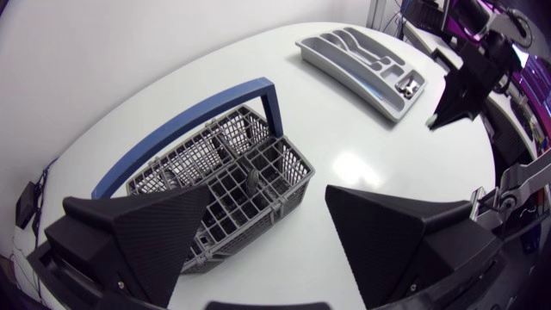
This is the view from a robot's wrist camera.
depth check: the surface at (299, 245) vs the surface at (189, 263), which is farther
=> surface at (299, 245)
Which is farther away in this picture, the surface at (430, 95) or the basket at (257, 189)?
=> surface at (430, 95)
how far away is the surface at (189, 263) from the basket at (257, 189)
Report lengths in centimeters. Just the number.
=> 11.3
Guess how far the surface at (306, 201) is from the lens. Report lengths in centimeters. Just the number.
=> 31.7
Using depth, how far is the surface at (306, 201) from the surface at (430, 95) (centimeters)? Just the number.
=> 54.3
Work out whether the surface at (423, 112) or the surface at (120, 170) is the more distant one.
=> surface at (423, 112)
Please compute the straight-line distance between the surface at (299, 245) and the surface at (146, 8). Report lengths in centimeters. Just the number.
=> 68.8
